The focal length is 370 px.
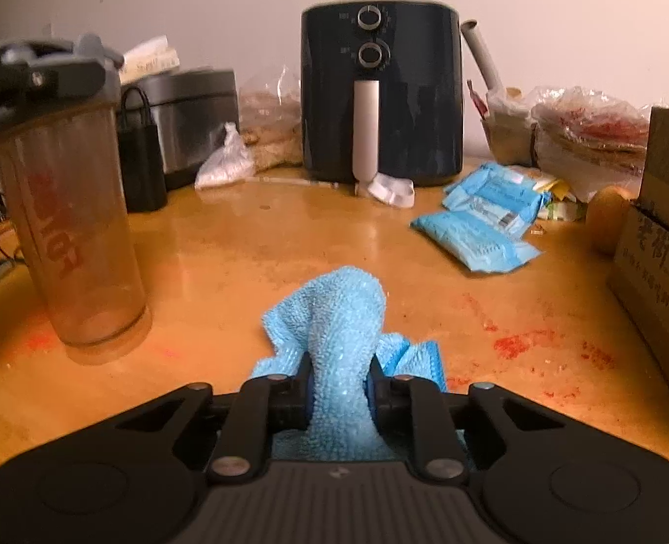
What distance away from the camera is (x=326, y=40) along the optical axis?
1.464 feet

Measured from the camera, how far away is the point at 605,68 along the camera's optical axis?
0.641 metres

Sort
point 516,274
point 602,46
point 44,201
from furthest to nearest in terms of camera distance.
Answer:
point 602,46 → point 516,274 → point 44,201

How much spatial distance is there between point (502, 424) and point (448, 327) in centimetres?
16.7

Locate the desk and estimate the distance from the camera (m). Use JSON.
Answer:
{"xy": [251, 246], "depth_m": 0.352}

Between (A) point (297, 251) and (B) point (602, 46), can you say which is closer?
(A) point (297, 251)

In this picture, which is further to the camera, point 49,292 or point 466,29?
point 466,29

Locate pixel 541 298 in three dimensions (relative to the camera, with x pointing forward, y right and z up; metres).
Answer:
(0.251, 0.162, -0.020)

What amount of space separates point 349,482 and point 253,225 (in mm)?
373

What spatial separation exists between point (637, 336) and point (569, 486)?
24.4 centimetres

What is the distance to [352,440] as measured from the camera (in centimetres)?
9.4

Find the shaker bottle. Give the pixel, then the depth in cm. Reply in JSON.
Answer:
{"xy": [77, 231], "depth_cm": 16.6}

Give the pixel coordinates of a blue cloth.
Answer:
(339, 325)

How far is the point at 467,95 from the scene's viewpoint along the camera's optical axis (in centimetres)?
74.2

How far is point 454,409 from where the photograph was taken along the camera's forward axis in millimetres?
86

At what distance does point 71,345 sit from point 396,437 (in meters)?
0.216

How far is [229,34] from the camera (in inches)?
33.66

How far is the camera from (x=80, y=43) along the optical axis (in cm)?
13.7

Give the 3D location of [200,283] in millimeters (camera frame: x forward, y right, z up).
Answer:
(291, -112, -9)

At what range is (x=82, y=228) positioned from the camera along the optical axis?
0.169 metres
